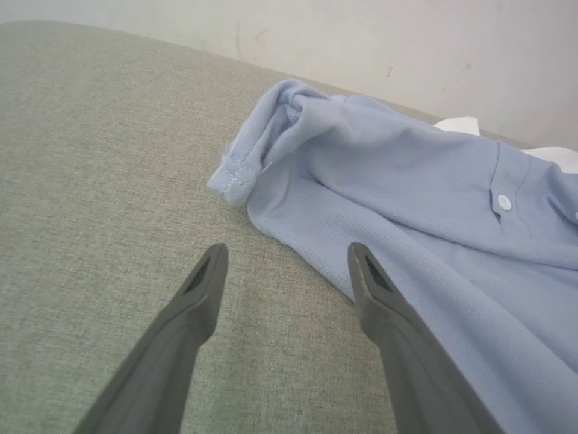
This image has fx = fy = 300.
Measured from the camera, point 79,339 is 0.124 metres away.
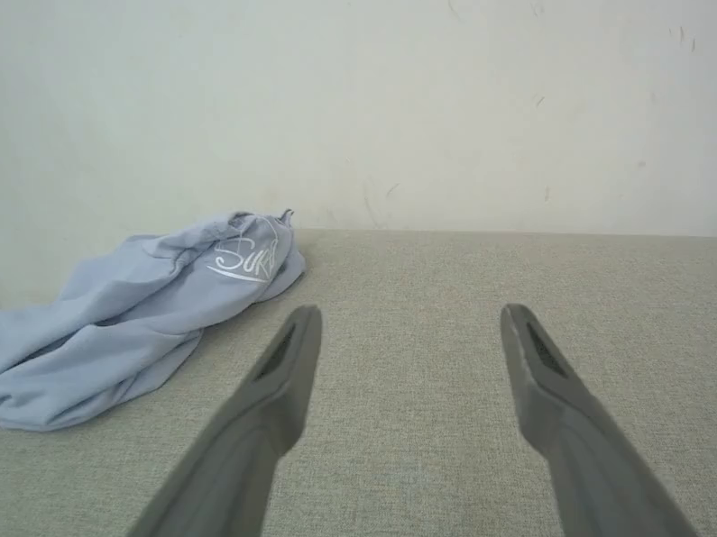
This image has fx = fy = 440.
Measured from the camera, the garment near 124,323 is 0.310 metres away.
